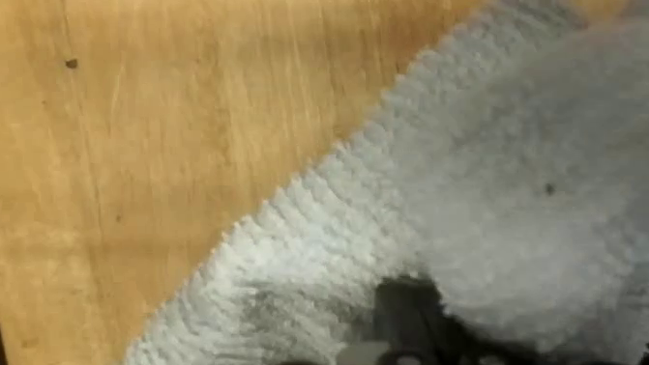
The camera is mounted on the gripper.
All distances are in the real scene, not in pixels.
### Kindly provide the distance between point (111, 68) and point (205, 134). Round it.
The Euclidean distance from point (111, 68) to point (205, 134) measures 6 centimetres.

### From point (110, 117), how far is point (75, 237)? Round it.
distance from point (110, 117) to point (75, 237) is roughly 7 centimetres

### What's the depth of point (48, 16) in this frame? Round it.
Seen from the camera, point (48, 16) lies at a depth of 35 centimetres.

### What is the Euclidean distance between point (48, 16) and point (87, 276)? Round it.
The estimated distance from point (87, 276) to point (48, 16) is 13 centimetres.

